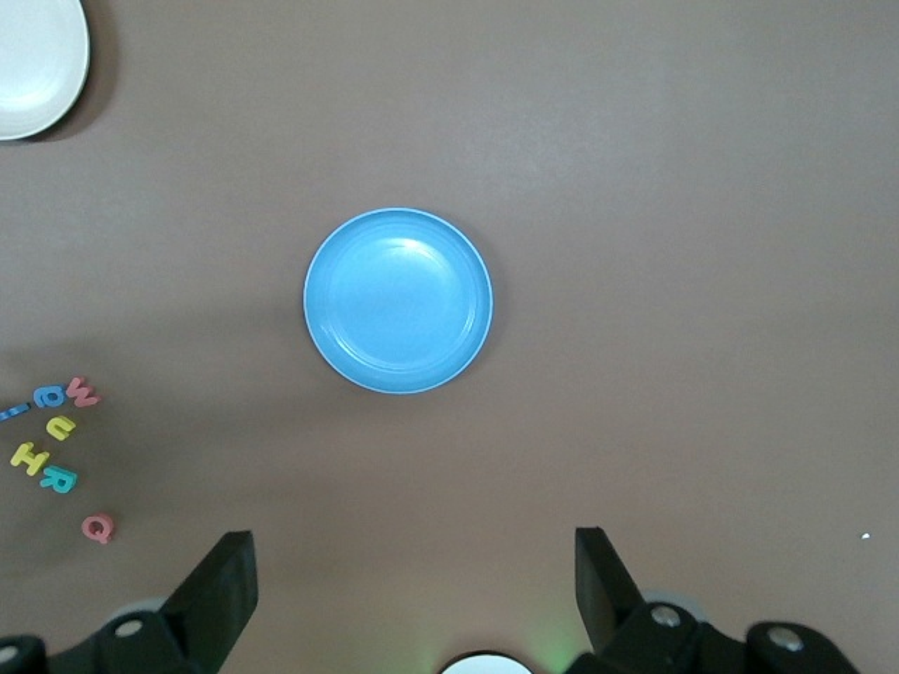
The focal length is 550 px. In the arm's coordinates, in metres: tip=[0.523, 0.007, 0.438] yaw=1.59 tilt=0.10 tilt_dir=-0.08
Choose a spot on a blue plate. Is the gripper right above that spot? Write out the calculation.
Blue plate: pixel (398, 295)
Spot straight below the gripper: (442, 306)
Offset right in the image: about -0.048 m
Offset up in the image: about 0.013 m
Image right, in the arm's axes = (cos(yaw), sin(yaw)) = (cos(1.59), sin(1.59)) = (-0.019, 1.000)
Image up, in the arm's axes = (-sin(yaw), cos(yaw)) = (-1.000, -0.019)
Move = offset right * image right + offset up * image up = -0.048 * (-0.019, 1.000) + 0.013 * (-1.000, -0.019) = (-0.012, -0.048) m
Goal = tip + move = (0.523, 0.007) + (-0.012, -0.048) = (0.511, -0.041) m
Length of the move = sqrt((-0.012)^2 + (-0.048)^2) = 0.049 m
Lined up (within 0.02 m)? 0.049 >= 0.02, so no
